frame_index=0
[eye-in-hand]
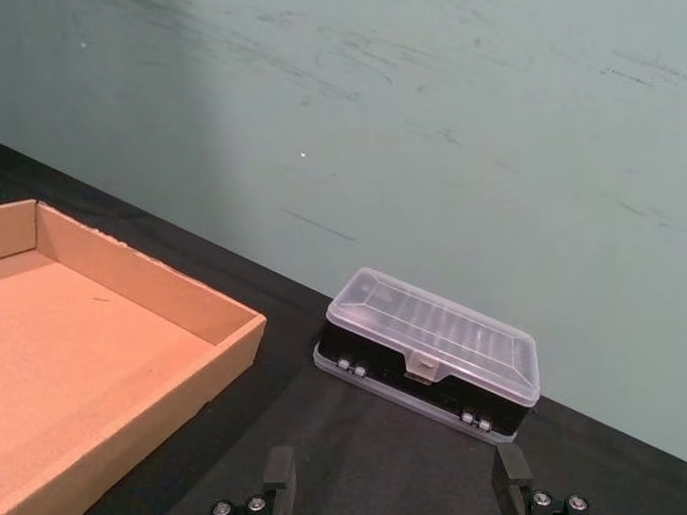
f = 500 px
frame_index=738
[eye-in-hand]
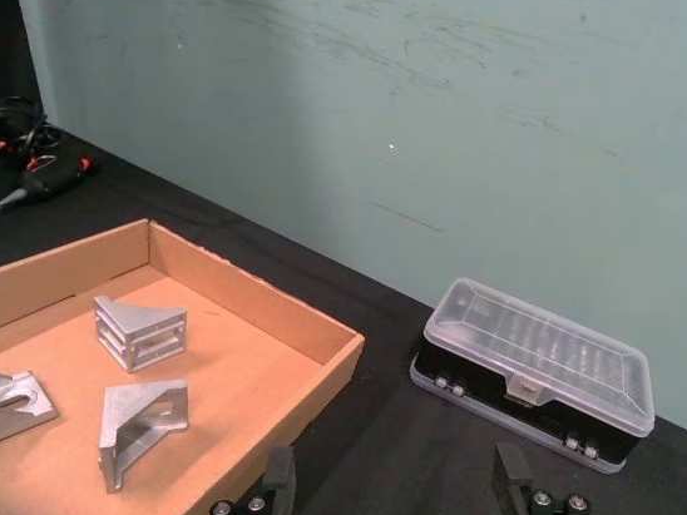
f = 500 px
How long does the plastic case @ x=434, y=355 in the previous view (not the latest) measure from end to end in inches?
5.9 inches

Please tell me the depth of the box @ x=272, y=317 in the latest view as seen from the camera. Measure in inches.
14.1 inches

